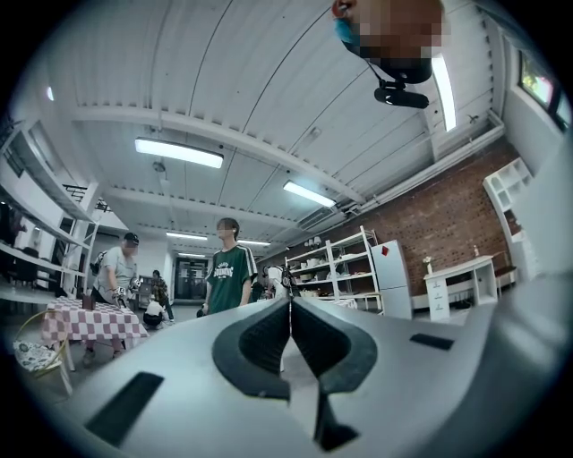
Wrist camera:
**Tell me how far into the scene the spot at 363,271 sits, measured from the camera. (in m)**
3.13 metres.

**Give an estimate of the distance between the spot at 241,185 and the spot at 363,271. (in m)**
3.50 metres.

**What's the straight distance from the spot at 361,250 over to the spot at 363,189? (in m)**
1.55 metres.

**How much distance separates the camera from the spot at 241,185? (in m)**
2.51 metres.

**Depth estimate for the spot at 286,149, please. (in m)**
1.88 metres.

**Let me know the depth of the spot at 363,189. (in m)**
2.91 metres.

